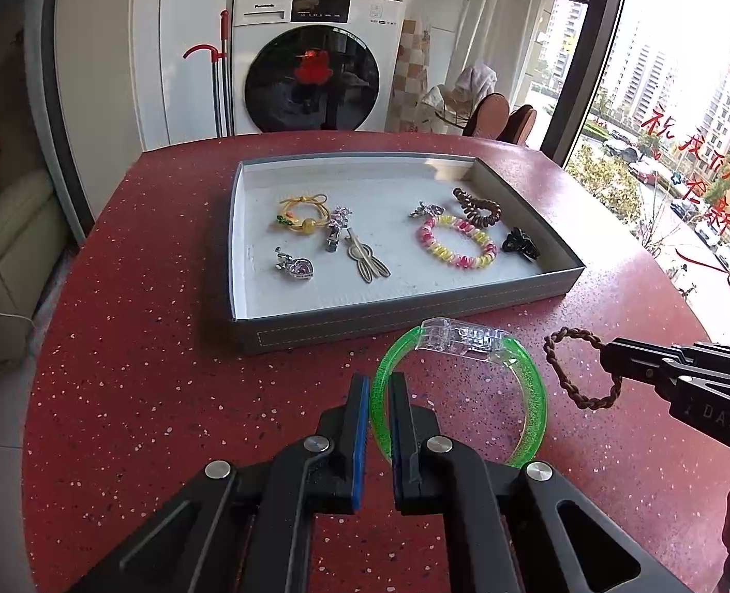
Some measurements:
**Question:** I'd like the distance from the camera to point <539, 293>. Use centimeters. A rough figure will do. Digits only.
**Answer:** 24

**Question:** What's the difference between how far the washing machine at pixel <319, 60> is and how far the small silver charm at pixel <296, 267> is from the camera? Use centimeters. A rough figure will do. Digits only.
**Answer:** 64

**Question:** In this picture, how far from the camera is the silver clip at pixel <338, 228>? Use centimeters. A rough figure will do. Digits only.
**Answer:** 27

